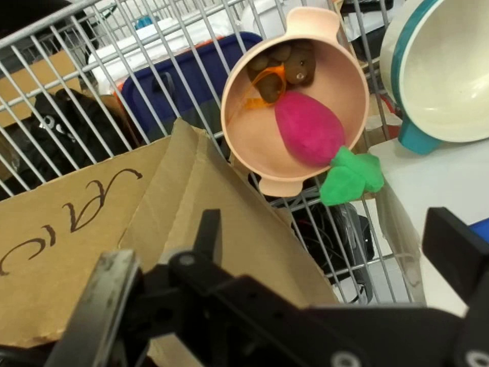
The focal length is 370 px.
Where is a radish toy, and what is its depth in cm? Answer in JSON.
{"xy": [311, 129], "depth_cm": 30.1}
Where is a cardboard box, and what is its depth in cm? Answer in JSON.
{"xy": [126, 204], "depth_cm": 26.9}
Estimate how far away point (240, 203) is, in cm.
33.8
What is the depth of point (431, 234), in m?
0.157
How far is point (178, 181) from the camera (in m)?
0.270
